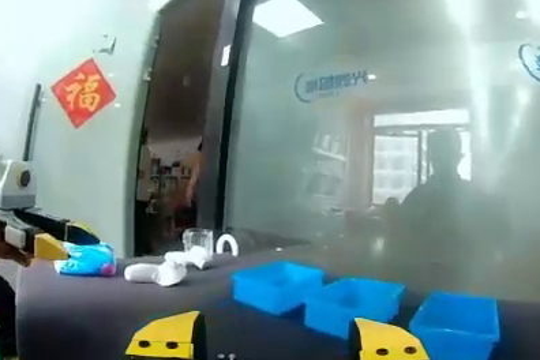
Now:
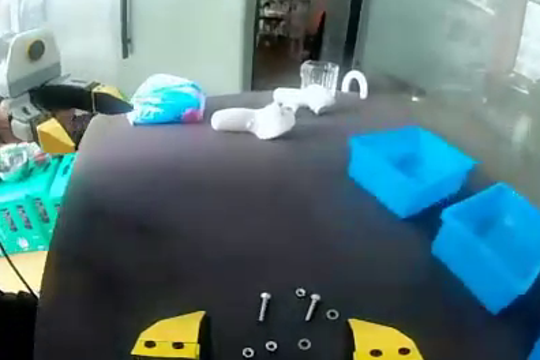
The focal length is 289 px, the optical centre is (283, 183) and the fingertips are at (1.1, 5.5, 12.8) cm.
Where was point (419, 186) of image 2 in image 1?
[288, 290]
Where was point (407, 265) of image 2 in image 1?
[291, 342]
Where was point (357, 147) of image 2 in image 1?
[238, 279]
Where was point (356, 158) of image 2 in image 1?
[238, 286]
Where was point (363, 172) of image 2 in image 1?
[244, 293]
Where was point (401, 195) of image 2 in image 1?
[275, 300]
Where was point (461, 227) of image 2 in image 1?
[326, 304]
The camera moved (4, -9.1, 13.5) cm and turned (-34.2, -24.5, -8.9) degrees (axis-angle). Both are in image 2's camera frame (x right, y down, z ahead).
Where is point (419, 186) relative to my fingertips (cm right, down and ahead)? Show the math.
In image 1: (288, 290)
Lens distortion: too large to triangulate
Depth ≈ 29.8 cm
Right of the camera ≈ 15.2 cm
Down from the camera ≈ 0.3 cm
Offset = (right, down, depth) − fingertips = (15.2, 0.3, 29.8) − (1.1, 5.5, 12.8) = (14.1, -5.2, 17.0) cm
Between the fingers? no
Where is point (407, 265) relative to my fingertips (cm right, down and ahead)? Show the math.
In image 1: (291, 342)
Lens distortion: too large to triangulate
Depth ≈ 26.2 cm
Right of the camera ≈ 12.3 cm
Down from the camera ≈ 8.2 cm
Offset = (right, down, depth) − fingertips = (12.3, 8.2, 26.2) − (1.1, 5.5, 12.8) = (11.2, 2.7, 13.4) cm
Between the fingers? no
